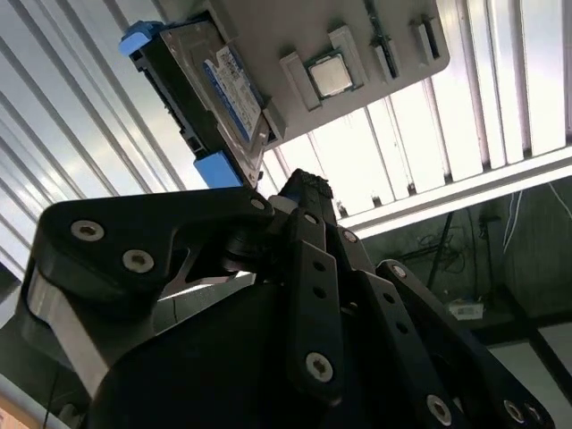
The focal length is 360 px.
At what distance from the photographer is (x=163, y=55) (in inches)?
7.32

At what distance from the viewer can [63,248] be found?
6.7 cm

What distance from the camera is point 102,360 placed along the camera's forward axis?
6.2 centimetres

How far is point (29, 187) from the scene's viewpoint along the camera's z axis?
417 millimetres

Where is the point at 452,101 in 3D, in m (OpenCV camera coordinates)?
(0.163, -0.108, 0.342)

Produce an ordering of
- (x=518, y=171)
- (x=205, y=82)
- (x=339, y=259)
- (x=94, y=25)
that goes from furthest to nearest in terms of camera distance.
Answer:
(x=518, y=171) → (x=94, y=25) → (x=205, y=82) → (x=339, y=259)

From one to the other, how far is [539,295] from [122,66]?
6.009ft

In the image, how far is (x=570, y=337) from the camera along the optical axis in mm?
1561

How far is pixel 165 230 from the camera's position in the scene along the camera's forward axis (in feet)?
0.275

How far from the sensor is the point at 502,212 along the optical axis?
1.344 metres

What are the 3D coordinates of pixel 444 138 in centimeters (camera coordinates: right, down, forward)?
(16.4, -7.6, 36.2)

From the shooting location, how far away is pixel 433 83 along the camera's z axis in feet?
1.097

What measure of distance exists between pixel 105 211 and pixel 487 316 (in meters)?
1.901

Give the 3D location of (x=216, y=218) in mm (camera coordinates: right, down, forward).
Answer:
(-18, 2, 97)

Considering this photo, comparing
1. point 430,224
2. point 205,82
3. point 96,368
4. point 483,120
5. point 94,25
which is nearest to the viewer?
point 96,368

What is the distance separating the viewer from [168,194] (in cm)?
9.6

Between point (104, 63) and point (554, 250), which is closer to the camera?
point (104, 63)

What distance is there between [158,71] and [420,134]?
0.880 ft

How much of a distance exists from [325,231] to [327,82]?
0.231 metres

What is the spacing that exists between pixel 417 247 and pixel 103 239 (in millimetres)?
1503

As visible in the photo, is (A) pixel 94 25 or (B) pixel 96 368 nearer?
(B) pixel 96 368

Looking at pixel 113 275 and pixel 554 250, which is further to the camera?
pixel 554 250
